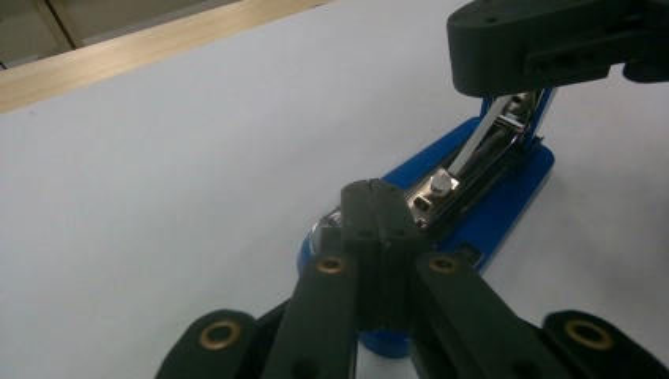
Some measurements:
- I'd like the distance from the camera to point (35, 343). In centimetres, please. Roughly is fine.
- 11 centimetres
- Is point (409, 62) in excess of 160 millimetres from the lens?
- yes
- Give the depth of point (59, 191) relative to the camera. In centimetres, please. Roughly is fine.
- 15 centimetres
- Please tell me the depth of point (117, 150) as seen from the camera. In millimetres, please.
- 173 millimetres
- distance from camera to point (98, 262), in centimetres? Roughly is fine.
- 13 centimetres
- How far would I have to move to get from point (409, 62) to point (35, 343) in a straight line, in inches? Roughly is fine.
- 10 inches
